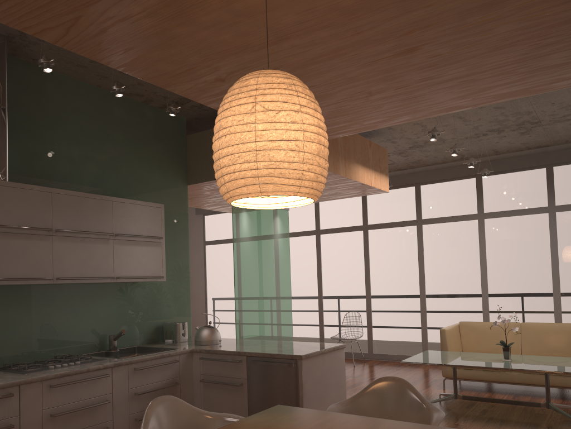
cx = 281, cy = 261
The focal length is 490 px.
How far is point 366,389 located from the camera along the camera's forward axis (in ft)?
10.2

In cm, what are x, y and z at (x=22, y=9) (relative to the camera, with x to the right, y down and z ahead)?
(-121, -118, 230)

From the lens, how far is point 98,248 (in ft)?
13.6

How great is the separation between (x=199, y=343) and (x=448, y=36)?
3.35 m

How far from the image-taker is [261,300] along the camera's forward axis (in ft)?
22.0

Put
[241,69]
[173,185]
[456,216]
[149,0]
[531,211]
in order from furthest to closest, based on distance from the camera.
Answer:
[456,216]
[531,211]
[173,185]
[241,69]
[149,0]

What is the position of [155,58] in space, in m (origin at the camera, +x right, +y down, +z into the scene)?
(-0.73, -1.18, 2.85)

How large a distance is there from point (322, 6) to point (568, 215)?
6.43 meters

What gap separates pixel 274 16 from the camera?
244 centimetres

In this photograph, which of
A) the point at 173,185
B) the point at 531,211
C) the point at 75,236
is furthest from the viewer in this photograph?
the point at 531,211

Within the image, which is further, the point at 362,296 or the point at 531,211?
the point at 362,296

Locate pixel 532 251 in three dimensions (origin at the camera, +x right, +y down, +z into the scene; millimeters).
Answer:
(3867, -165, 7586)

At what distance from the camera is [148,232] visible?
4613 millimetres

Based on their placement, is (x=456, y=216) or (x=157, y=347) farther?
(x=456, y=216)

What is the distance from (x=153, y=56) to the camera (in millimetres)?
2813

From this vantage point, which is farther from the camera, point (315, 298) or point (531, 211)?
point (315, 298)

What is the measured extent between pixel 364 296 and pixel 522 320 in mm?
2667

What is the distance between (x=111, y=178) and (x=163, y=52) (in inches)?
88.6

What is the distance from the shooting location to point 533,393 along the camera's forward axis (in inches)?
240

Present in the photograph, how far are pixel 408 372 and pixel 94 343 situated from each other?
16.5 feet

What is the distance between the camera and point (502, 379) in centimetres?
608

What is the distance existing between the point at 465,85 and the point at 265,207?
2.25 meters

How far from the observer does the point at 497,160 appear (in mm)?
7846
